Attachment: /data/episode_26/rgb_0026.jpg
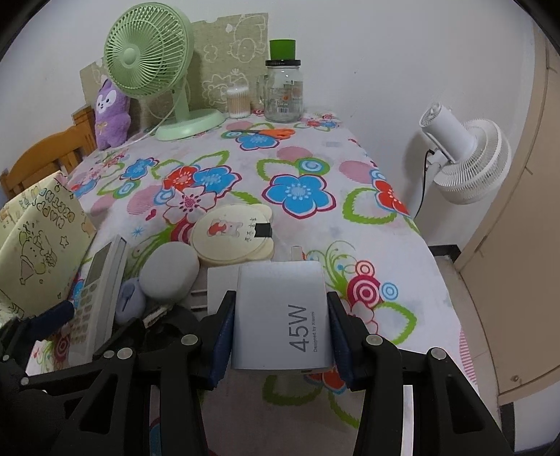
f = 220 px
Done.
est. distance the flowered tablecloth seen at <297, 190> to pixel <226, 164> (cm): 12.0
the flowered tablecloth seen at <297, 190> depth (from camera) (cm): 25.1
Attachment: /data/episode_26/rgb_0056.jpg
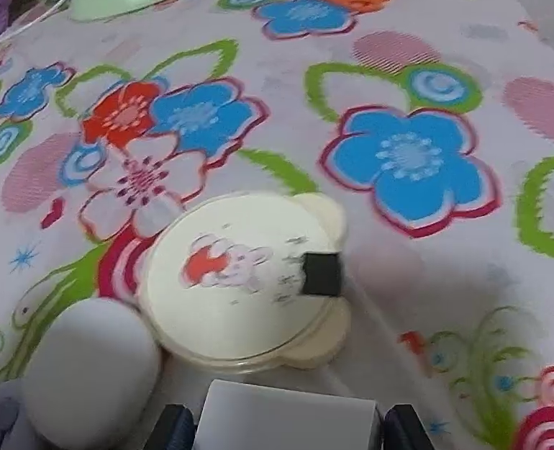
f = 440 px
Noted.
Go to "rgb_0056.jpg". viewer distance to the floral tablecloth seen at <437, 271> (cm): 15.5
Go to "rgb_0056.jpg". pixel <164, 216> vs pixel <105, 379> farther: pixel <164, 216>
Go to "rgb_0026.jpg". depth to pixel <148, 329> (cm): 12.6
